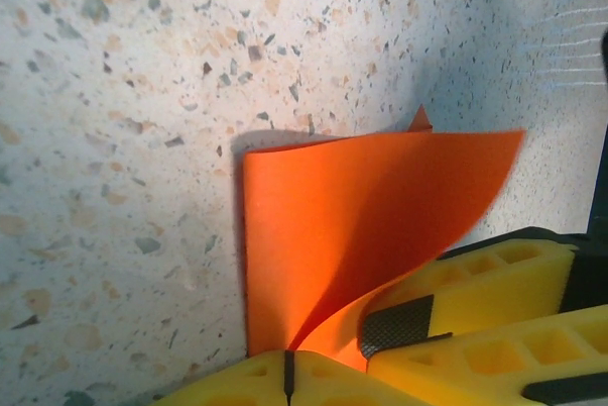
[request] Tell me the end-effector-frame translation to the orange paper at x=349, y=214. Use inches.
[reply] Right by 0.6 inches, up by 1.2 inches, forward by 1.0 inches.
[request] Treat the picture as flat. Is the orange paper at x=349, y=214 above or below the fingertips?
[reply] Above.
